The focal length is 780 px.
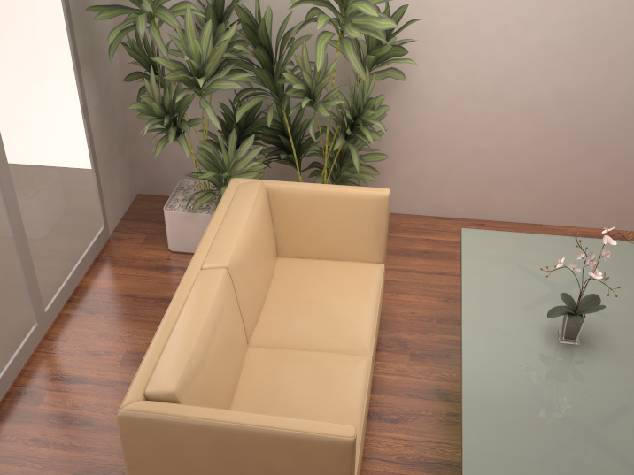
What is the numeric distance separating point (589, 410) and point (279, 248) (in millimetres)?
1843

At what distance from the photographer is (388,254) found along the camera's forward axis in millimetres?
5025

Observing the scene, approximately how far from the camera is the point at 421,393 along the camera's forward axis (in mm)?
3970

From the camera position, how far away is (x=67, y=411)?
382 centimetres

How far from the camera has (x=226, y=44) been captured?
13.5 ft

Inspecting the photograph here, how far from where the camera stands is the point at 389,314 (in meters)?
4.51

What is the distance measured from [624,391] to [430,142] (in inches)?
92.3

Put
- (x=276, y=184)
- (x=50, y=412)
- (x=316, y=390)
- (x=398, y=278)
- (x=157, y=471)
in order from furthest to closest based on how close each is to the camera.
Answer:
1. (x=398, y=278)
2. (x=276, y=184)
3. (x=50, y=412)
4. (x=316, y=390)
5. (x=157, y=471)

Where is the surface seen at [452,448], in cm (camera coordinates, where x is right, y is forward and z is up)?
(64, 367, -99)

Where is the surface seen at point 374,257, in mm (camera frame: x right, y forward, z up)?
(306, 4237, -111)

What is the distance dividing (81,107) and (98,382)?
1.66 m

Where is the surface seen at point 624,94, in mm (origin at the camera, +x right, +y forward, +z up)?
(1820, 4787, 846)

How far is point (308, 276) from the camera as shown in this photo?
13.5 feet

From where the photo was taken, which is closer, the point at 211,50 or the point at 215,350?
the point at 215,350

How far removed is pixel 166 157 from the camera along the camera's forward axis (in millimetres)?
5471

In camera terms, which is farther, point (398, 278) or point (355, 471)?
point (398, 278)

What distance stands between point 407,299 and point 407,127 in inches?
46.1

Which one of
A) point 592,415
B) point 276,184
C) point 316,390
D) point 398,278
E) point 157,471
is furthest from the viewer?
point 398,278

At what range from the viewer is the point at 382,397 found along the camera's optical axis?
155 inches

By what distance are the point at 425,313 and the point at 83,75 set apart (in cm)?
244

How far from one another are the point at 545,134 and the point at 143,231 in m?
2.67

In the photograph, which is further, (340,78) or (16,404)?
(340,78)

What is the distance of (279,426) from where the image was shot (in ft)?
8.85
